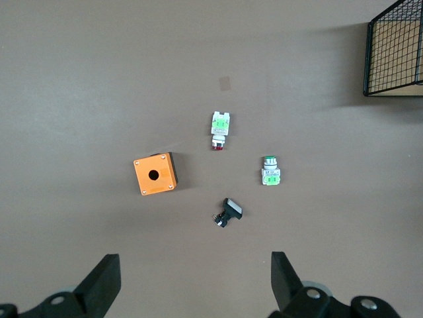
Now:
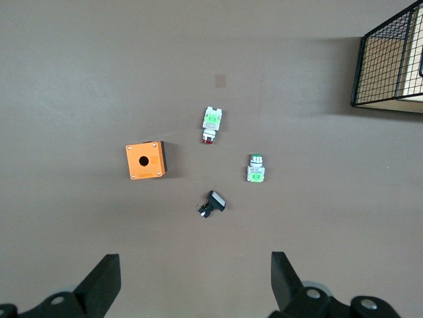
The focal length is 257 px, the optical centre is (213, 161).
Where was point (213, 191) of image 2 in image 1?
[228, 199]
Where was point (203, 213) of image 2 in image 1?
[220, 223]
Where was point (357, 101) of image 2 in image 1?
[370, 90]
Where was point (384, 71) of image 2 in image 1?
[399, 55]
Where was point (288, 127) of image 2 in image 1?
[300, 124]
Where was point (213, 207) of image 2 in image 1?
[229, 216]
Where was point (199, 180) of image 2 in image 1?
[212, 189]
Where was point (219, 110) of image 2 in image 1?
[226, 114]
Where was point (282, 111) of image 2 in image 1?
[292, 108]
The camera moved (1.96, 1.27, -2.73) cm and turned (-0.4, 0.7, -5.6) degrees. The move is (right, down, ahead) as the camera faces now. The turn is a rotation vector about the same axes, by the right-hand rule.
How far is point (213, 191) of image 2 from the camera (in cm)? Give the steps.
Match in image 1: (228, 199)
Lens distortion: small
Without the rotation = (228, 199) rotated by (0.4, -0.7, 5.6) degrees = (221, 198)
Parallax in x = 221 − 213 = 8 px, too small to triangulate
Estimated depth ≈ 62.7 cm
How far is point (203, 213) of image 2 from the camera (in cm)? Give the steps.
Match in image 1: (220, 223)
Lens distortion: small
Without the rotation = (220, 223) rotated by (0.4, -0.7, 5.6) degrees = (211, 221)
Parallax in x = 211 − 203 = 8 px, too small to triangulate
Estimated depth ≈ 62.4 cm
